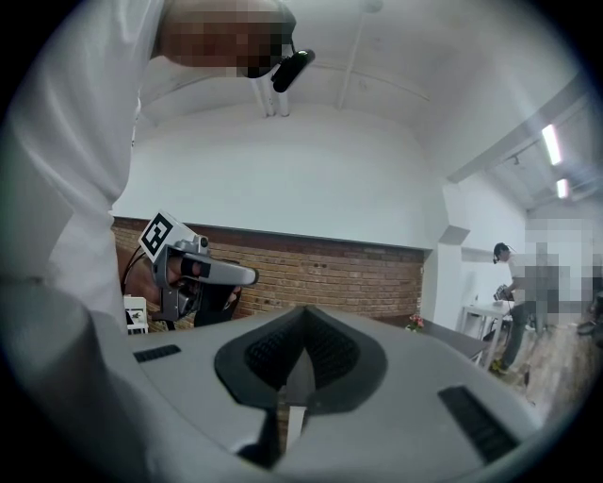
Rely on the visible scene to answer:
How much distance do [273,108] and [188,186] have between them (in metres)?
1.30

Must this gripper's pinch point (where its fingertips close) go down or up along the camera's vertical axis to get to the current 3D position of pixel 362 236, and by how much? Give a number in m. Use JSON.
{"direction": "up", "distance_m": 0.070}

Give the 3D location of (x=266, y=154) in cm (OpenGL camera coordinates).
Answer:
(-35.8, 81.7, -124.5)

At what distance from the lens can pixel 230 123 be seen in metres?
1.34

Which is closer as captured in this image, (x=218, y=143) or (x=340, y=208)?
(x=340, y=208)

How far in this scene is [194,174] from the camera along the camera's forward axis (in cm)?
121.8

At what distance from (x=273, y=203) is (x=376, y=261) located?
1042mm

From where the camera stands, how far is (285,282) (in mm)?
1164

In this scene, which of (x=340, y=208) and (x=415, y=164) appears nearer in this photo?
(x=340, y=208)

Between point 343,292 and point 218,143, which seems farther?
point 218,143

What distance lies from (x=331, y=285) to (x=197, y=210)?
1393 mm

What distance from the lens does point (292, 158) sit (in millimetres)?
1234

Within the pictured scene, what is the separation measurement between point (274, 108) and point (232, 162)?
2.885 feet

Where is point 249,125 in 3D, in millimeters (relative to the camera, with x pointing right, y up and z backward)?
(-616, 1289, -1327)

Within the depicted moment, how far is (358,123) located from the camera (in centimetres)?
135.6

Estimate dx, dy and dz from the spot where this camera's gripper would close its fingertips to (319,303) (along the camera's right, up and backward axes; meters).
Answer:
(0.149, -0.495, -1.029)

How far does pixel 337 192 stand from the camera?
3.838ft

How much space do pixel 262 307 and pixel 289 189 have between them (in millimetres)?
1033

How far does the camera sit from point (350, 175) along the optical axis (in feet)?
3.95

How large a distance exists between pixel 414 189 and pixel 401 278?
2.992ft

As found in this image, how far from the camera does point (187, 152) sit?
4.190 ft

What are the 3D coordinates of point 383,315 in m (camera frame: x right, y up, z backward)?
(0.745, -0.711, -1.114)

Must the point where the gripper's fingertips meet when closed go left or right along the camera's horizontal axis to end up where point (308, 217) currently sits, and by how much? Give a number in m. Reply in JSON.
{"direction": "right", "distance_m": 0.052}

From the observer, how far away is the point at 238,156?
124.5cm

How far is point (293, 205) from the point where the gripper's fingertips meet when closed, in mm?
1091
